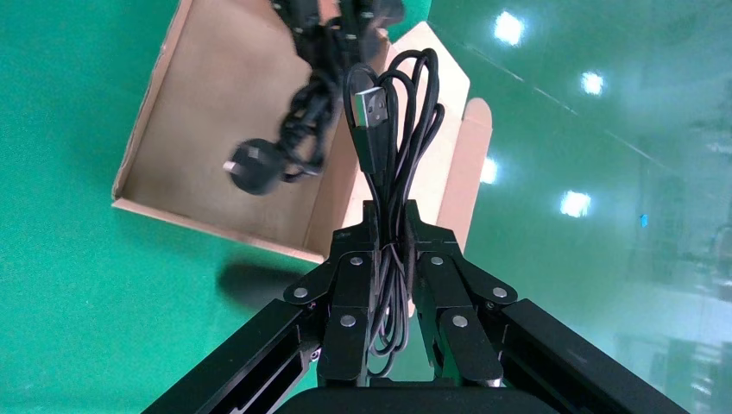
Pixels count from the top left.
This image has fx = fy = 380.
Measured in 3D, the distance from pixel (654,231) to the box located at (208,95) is 0.91 m.
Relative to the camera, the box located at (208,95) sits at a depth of 0.33 m.
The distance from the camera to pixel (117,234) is 0.30 m.
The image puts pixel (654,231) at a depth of 0.81 m.
